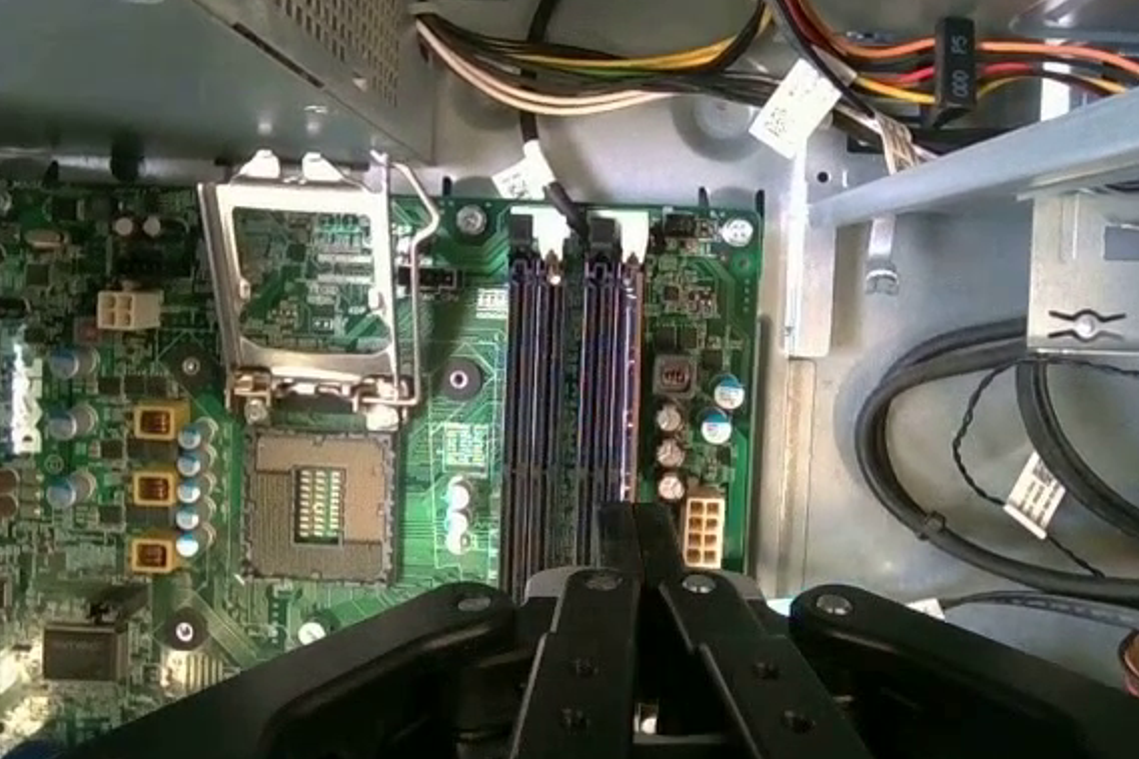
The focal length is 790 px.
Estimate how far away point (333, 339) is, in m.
0.217
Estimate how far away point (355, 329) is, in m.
0.217
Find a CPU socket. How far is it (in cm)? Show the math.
Location: (317, 505)
Endpoints: (248, 504), (392, 509)
Span in pixels = sqrt((392 - 248)^2 + (509 - 504)^2) = 144 px
True span ≈ 4.0 cm
Depth = focal length * true span / span in pixels = 790 * 4.0 / 144 = 21.9 cm
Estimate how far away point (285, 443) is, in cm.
21.7
